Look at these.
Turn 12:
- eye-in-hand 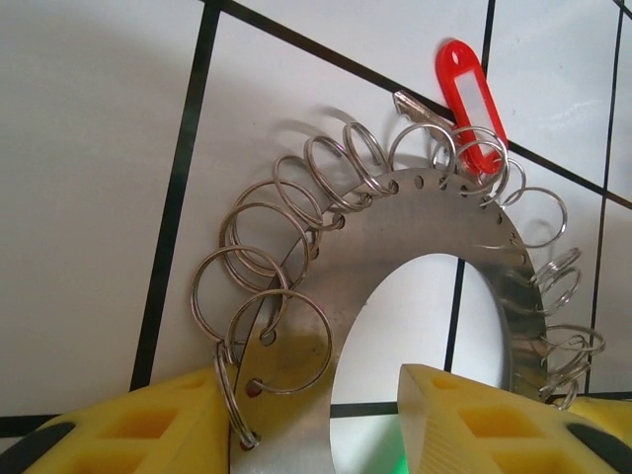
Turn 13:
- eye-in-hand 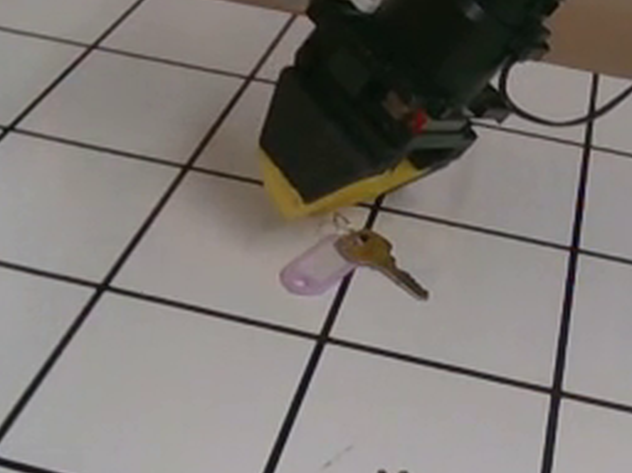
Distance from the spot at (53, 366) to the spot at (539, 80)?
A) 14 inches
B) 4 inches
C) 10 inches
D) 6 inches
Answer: A
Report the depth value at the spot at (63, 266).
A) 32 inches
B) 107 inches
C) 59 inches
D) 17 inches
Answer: D
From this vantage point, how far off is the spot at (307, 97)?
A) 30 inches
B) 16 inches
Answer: B
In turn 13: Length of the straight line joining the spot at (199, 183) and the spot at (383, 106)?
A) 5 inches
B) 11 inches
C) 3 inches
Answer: A
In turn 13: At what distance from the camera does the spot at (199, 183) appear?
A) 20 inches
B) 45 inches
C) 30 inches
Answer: A
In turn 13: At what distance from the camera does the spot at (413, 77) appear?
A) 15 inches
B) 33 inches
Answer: A
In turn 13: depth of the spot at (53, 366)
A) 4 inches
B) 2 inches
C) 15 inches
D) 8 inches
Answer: C
